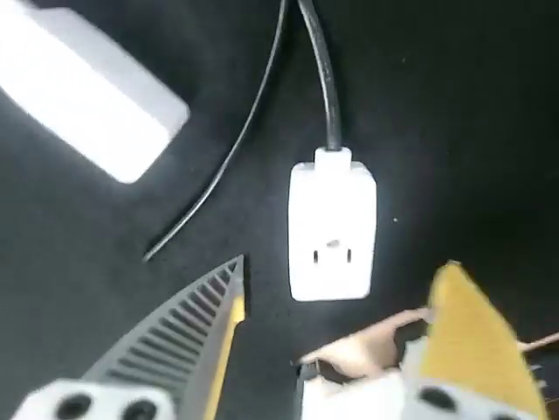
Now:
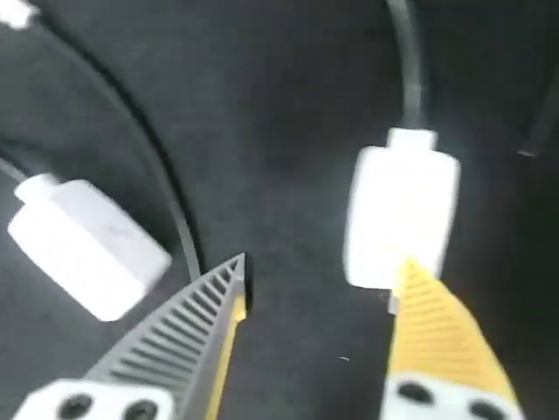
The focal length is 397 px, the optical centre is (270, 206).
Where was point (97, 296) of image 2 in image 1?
[110, 147]
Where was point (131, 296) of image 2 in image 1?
[151, 144]
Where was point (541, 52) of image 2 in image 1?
out of view
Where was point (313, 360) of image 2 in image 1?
hidden
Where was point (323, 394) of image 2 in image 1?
hidden
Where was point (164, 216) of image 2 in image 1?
[174, 56]
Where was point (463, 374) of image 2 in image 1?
on the gripper
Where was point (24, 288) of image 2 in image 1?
[17, 165]
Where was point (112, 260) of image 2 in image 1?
[121, 100]
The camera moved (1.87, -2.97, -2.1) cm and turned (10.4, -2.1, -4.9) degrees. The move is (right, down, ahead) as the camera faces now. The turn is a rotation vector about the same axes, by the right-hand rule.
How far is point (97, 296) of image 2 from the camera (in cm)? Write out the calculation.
In image 1: (110, 147)
Lens distortion: small
Corrected for the turn = (110, 147) rotated by (-10.4, 2.1, 4.9) degrees = (131, 207)
Shift in y = 207 - 296 = -89 px
Pixels from centre = 207 - 206 = 1 px
Depth = (focal length * move down - pixels from centre * move ahead) / shift = (397 * (-2.97) - 1 * (-2.1)) / (-89) = (-1179.09 - (-2.1)) / (-89) = -1176.99 / (-89) = 13.2 cm
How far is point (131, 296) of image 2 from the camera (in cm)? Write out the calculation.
In image 1: (151, 144)
Lens distortion: small
Corrected for the turn = (151, 144) rotated by (-10.4, 2.1, 4.9) degrees = (171, 208)
Shift in y = 208 - 296 = -88 px
Pixels from centre = 208 - 206 = 2 px
Depth = (focal length * move down - pixels from centre * move ahead) / shift = (397 * (-2.97) - 2 * (-2.1)) / (-88) = (-1179.09 - (-4.2)) / (-88) = -1174.89 / (-88) = 13.4 cm
